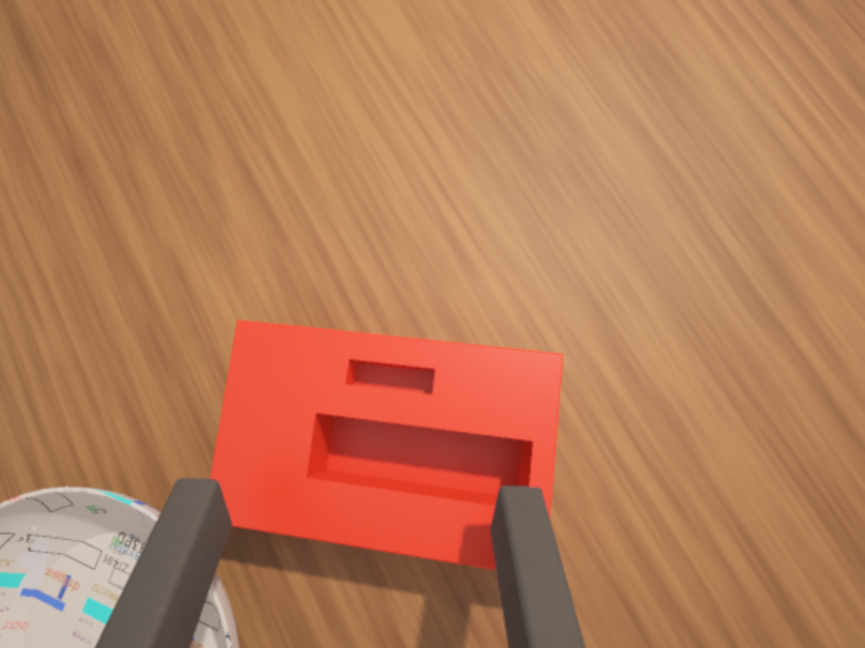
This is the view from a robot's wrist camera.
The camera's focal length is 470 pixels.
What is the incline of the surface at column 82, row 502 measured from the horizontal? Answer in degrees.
57 degrees

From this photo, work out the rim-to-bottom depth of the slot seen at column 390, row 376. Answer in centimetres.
1.1 cm

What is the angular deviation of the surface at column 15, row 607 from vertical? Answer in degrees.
47 degrees

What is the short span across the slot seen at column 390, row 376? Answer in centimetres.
0.8 cm

